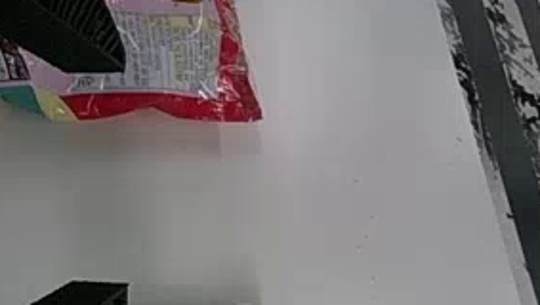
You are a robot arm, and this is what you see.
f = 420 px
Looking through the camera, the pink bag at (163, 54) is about 11 inches away.
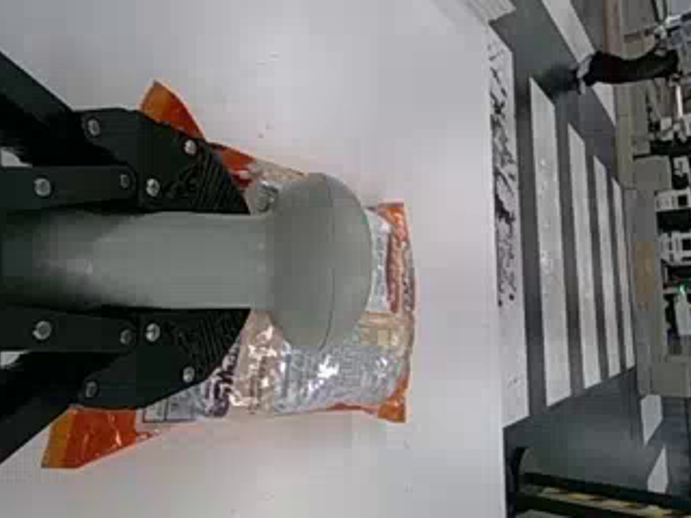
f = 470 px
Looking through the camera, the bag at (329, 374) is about 11 inches away.
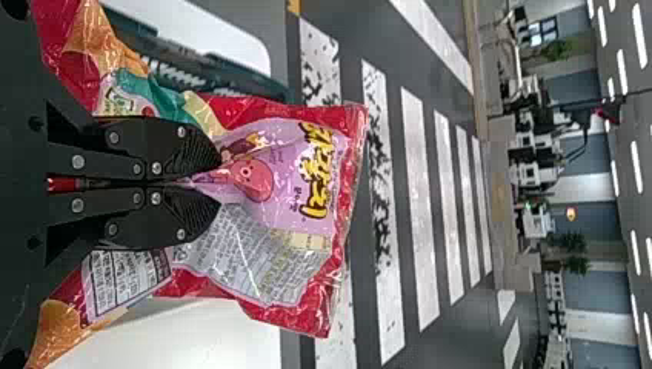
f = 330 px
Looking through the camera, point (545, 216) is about 319 inches away.
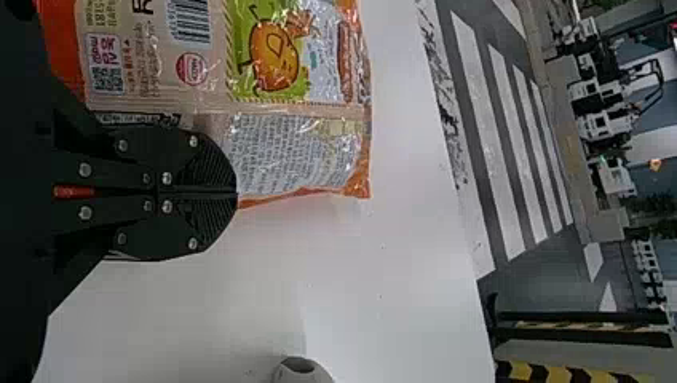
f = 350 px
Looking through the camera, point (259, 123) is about 9 inches away.
